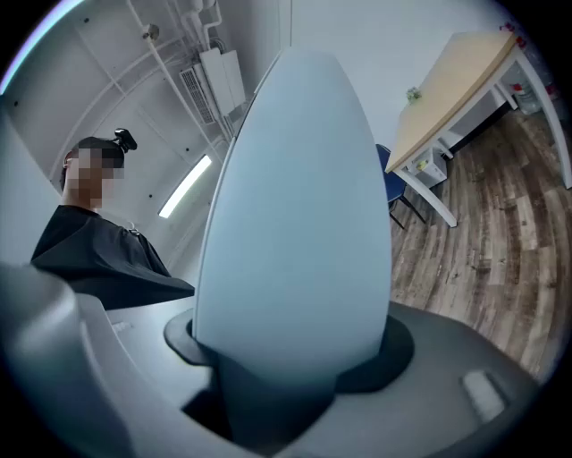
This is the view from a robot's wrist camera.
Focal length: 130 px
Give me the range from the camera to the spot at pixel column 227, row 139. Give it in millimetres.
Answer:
It's about 2423 mm away.
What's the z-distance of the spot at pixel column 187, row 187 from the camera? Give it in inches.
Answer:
Depth: 81.6 in.
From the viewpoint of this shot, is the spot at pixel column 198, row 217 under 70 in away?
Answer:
No.
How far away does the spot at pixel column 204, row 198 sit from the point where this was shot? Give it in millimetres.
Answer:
The depth is 2923 mm.
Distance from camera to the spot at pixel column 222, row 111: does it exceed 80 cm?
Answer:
Yes.
